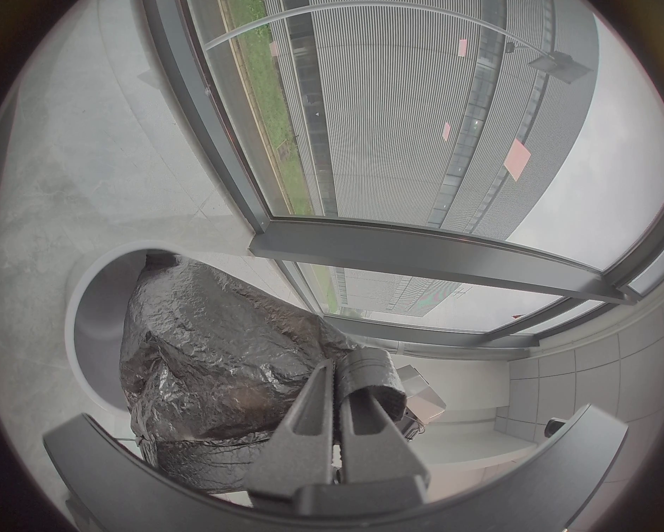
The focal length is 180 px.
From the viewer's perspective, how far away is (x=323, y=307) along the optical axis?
1685 millimetres

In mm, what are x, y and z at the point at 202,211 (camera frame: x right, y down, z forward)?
(-360, -151, 435)

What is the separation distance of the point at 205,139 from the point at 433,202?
2.190 ft

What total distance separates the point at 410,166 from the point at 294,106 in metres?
0.327

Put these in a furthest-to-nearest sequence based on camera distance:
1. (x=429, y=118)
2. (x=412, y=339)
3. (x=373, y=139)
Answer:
1. (x=412, y=339)
2. (x=373, y=139)
3. (x=429, y=118)

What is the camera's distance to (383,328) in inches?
70.33

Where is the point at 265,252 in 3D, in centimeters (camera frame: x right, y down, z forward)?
(-25.2, -4.9, 66.6)

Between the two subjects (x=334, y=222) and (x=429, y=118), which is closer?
(x=429, y=118)

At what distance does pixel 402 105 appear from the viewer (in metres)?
0.298

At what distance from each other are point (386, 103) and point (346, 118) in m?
0.098

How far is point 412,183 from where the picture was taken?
466mm

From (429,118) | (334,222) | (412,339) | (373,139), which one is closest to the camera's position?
(429,118)

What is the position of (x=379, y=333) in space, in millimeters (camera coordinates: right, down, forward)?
(496, 696, 1793)

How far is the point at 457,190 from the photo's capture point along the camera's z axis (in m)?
0.440

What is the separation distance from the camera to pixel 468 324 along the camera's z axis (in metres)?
1.483

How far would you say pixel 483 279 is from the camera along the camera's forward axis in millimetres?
503

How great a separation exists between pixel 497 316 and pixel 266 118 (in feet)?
6.373

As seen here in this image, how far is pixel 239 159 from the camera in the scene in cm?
47.4

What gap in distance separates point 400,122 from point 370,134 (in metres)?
0.075

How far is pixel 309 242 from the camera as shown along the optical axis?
25.10 inches

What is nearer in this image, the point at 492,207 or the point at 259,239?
the point at 492,207

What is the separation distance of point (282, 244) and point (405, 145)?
495mm

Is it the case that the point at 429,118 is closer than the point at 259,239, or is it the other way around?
the point at 429,118
